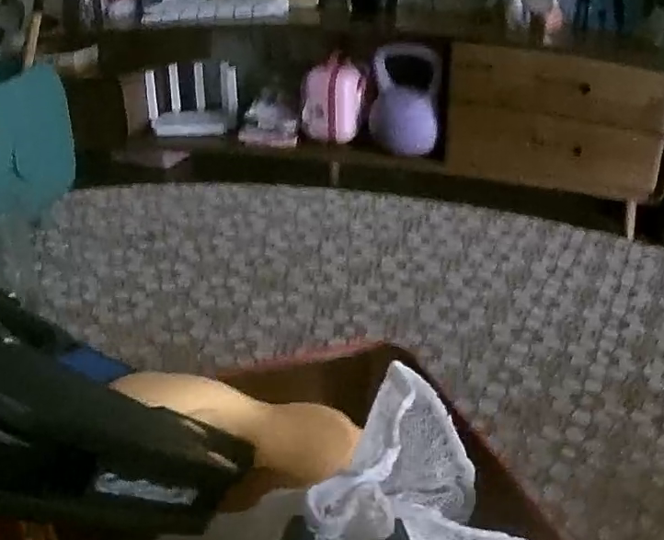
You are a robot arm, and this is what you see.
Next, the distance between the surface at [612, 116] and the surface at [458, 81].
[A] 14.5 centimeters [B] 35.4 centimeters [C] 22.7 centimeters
B
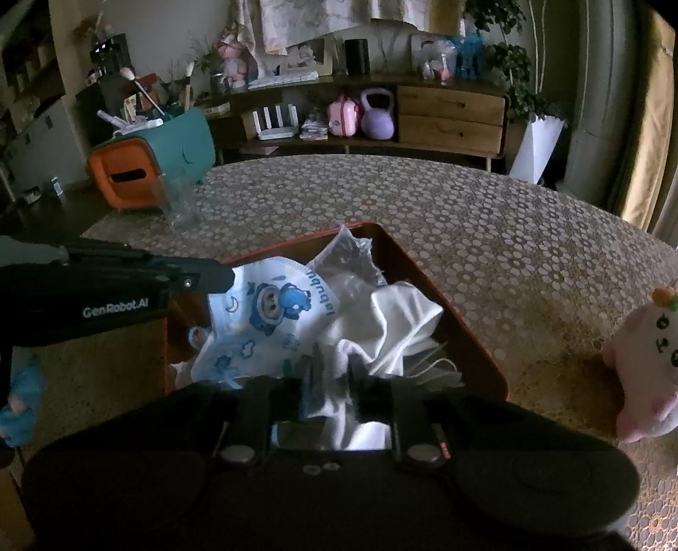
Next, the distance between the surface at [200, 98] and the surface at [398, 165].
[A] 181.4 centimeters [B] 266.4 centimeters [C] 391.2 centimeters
A
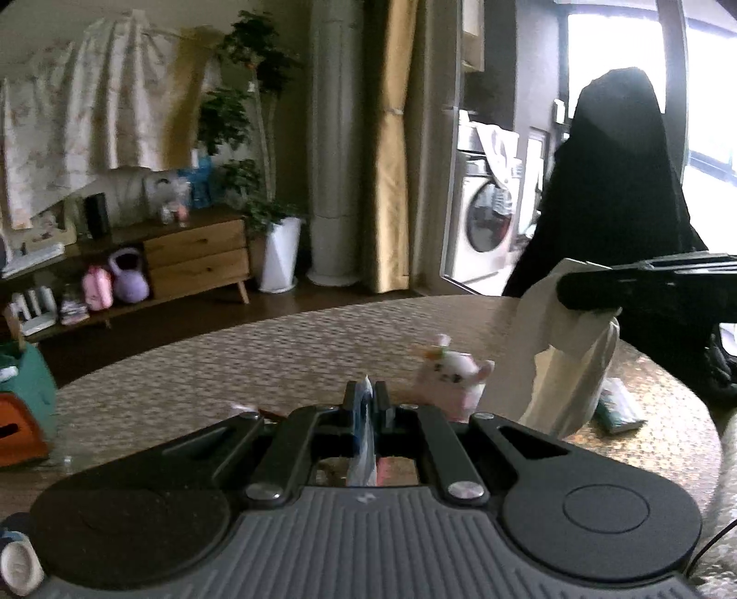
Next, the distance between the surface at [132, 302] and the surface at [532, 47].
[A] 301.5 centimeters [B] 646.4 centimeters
A
